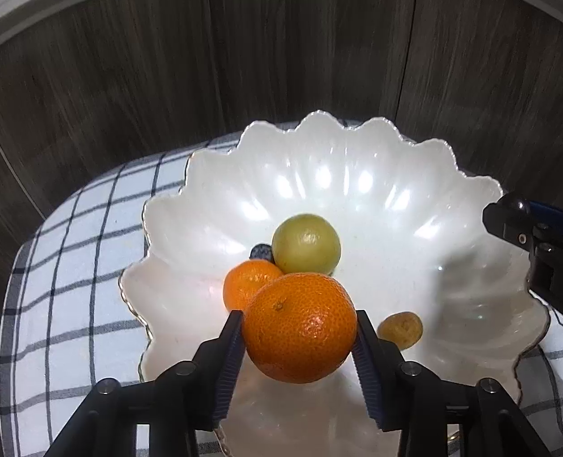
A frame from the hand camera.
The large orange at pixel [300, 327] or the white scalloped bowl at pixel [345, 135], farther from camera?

white scalloped bowl

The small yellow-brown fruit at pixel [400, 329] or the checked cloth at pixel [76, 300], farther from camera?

checked cloth

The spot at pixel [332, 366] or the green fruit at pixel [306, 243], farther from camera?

green fruit at pixel [306, 243]

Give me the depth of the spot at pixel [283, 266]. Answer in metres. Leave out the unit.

0.181

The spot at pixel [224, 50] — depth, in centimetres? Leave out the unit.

47.2

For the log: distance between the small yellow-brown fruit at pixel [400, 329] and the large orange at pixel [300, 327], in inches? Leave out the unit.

3.9

